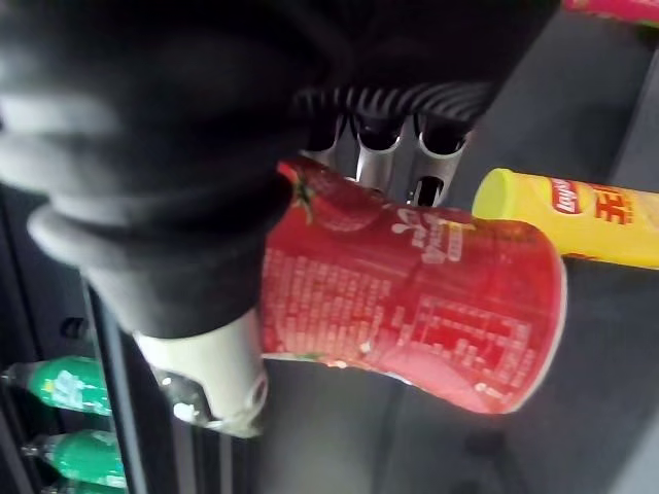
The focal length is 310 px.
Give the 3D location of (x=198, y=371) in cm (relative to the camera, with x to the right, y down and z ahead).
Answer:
(-2.7, 2.4, 6.7)

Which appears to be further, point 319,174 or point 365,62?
point 319,174

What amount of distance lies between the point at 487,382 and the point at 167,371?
8.4cm

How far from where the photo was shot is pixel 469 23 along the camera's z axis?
0.186ft

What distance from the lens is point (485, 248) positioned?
9.2 cm

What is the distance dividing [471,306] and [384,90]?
0.198ft

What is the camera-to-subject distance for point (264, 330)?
0.288 feet

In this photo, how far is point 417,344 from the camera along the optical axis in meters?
0.088

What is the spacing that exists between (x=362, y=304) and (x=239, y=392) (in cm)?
3.9

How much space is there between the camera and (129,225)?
0.048 metres

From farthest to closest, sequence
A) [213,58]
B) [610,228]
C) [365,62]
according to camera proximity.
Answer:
1. [610,228]
2. [365,62]
3. [213,58]

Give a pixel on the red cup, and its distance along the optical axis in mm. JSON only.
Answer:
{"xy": [412, 320], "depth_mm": 87}

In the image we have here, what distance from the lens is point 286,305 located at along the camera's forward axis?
8.7 cm

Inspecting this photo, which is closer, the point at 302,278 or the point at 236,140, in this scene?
the point at 236,140

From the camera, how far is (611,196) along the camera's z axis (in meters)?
0.169

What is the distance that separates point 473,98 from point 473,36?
0.073 ft

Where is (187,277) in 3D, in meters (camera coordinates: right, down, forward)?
(-0.023, 0.003, 0.054)

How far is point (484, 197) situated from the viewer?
0.608 feet
